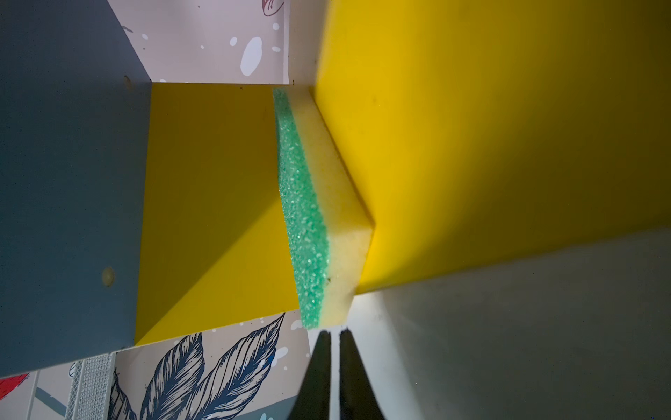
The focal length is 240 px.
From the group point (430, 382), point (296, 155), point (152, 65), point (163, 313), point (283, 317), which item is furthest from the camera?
point (283, 317)

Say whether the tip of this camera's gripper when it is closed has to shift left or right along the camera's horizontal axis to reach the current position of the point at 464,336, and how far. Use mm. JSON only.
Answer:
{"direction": "right", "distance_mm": 33}

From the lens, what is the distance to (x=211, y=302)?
16.0cm

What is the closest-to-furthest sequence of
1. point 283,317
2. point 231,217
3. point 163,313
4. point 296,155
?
point 296,155
point 163,313
point 231,217
point 283,317

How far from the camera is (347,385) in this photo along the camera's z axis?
0.067 m

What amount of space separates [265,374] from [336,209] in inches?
19.50

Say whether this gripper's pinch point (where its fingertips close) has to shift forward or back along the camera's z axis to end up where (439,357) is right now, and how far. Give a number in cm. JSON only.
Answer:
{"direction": "back", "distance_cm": 2.4}

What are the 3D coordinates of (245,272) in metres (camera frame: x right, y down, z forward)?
(-0.064, 0.044, 0.172)

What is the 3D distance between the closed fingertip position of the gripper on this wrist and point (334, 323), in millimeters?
21

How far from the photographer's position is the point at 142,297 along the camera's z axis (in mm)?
151

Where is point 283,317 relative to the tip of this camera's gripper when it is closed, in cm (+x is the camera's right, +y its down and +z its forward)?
(-10.8, 16.6, 40.3)

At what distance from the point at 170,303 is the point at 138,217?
59 millimetres

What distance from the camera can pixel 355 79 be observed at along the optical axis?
7.7cm

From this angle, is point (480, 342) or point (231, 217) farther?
point (231, 217)

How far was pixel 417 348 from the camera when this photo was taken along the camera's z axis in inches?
3.25

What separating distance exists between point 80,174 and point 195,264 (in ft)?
0.252

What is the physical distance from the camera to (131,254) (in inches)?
5.90

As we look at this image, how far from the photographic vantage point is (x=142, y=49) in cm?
33.5

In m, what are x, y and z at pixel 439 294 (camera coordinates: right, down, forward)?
(0.030, 0.023, 0.068)

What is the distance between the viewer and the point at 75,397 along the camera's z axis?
36.2 centimetres

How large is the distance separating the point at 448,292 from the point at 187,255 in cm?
16.9

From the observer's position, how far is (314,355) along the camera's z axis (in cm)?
7.9

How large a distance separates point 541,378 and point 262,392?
1.725 ft

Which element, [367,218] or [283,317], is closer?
[367,218]

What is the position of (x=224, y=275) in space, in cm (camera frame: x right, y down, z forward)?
(-7.8, 4.5, 16.8)

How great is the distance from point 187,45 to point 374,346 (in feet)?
1.415

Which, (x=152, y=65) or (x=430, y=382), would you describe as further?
(x=152, y=65)
